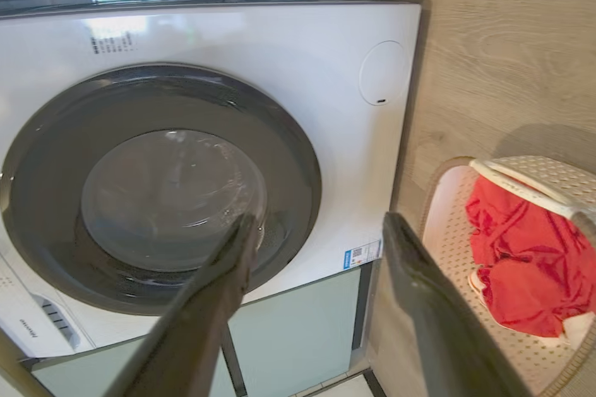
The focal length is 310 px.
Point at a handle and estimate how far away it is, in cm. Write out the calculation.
Pixel: (496, 172)
Edges: (470, 161), (577, 211)
Span in pixels = √((577 − 470)² + (211 − 161)²) = 118 px
Real span ≈ 11.1 cm
Depth = focal length × real span / span in pixels = 310 × 11.1 / 118 = 29.2 cm
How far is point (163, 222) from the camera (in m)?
0.557
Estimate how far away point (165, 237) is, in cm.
57.2
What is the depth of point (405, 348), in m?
0.881
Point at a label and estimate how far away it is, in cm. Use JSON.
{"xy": [358, 255], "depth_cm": 79.8}
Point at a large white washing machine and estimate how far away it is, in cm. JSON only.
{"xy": [120, 126], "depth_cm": 42.5}
